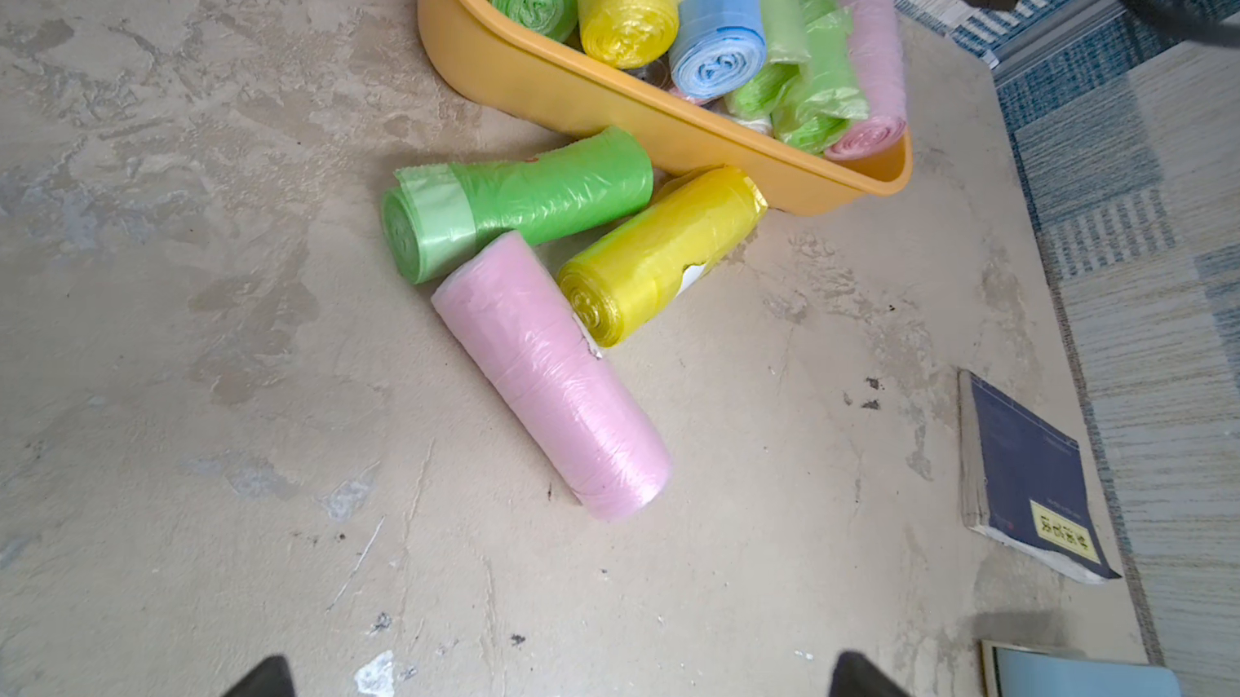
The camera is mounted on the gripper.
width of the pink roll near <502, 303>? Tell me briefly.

Probably around 4.6 cm.

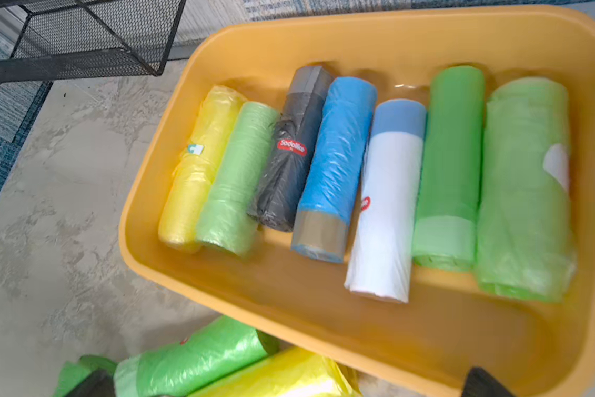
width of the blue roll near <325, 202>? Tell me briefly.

Probably around 3.9 cm.

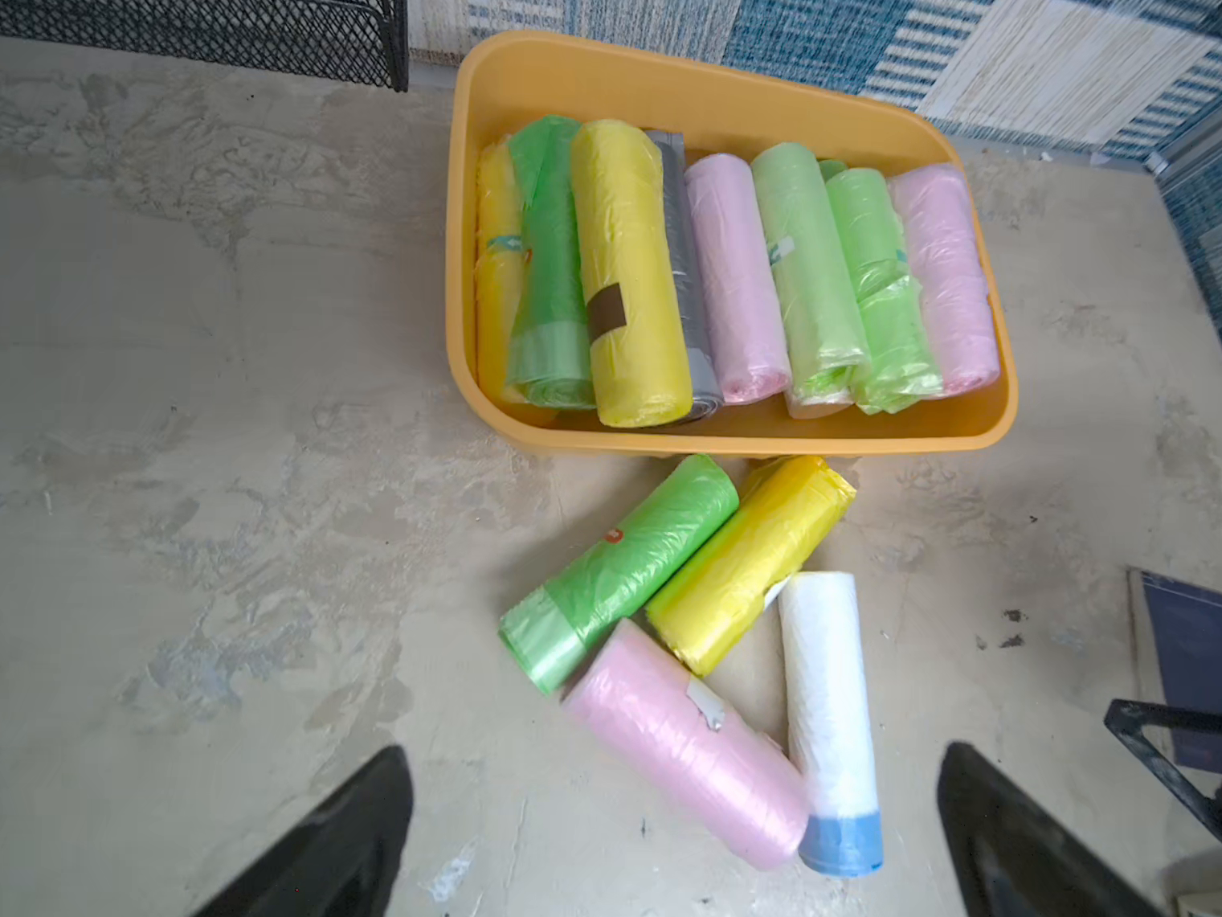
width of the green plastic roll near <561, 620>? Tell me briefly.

Probably around 3.9 cm.

